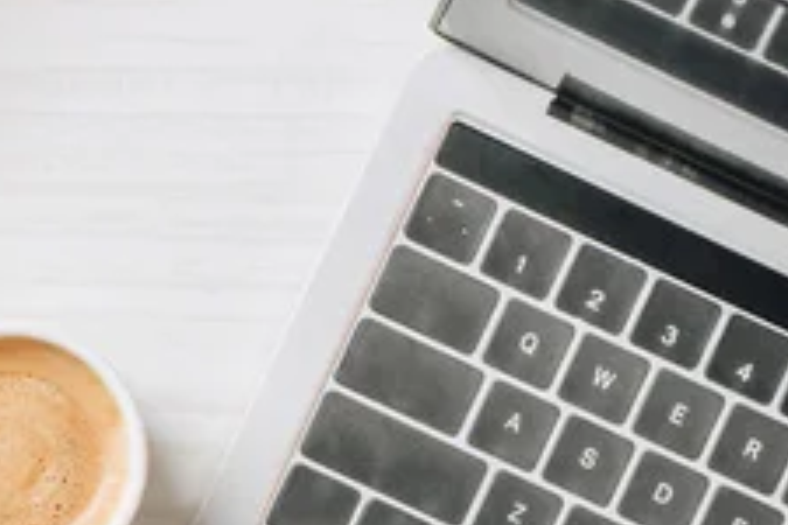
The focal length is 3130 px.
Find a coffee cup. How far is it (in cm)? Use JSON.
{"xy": [8, 442], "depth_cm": 71.8}
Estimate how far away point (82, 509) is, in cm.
72.2
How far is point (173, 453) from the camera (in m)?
0.746
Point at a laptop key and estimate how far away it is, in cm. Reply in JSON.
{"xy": [394, 460], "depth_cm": 71.3}
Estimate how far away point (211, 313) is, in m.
0.747
